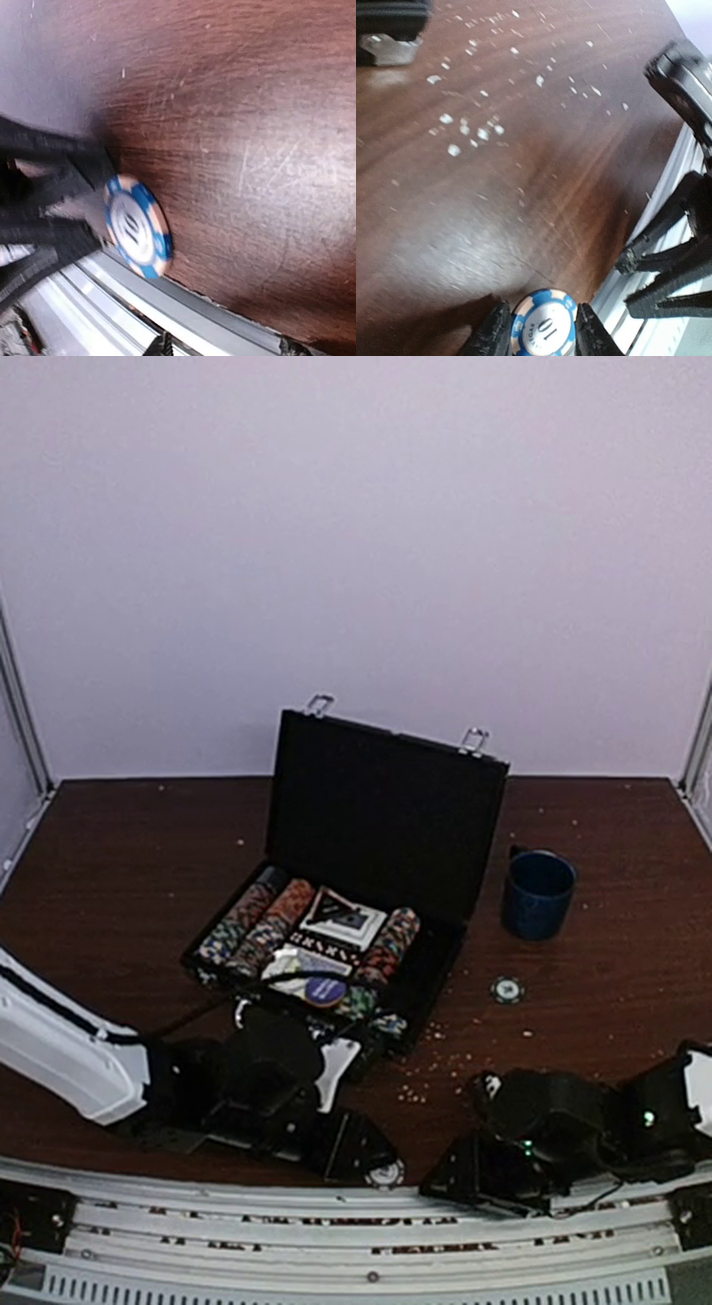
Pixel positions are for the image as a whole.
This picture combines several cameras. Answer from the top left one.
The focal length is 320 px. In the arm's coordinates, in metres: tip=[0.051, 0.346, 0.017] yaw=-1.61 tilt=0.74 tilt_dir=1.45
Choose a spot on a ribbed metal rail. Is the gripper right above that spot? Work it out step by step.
Ribbed metal rail: pixel (227, 318)
Where the gripper would land: (240, 338)
Offset right in the image ≈ -0.006 m
Offset up in the image ≈ 0.006 m
Image right, in the arm's axes = (cos(yaw), sin(yaw)) = (cos(-1.61), sin(-1.61)) = (-0.039, -0.999)
Image up, in the arm's axes = (-sin(yaw), cos(yaw)) = (0.999, -0.039)
Move = offset right × image right + offset up × image up = -0.006 × (-0.039, -0.999) + 0.006 × (0.999, -0.039) = (0.006, 0.006) m
Goal = tip + move = (0.051, 0.346) + (0.006, 0.006) = (0.057, 0.352) m
Length of the move = √(0.006² + 0.006²) = 0.008 m
Lined up (within 0.02 m)? 0.008 < 0.02, so yes
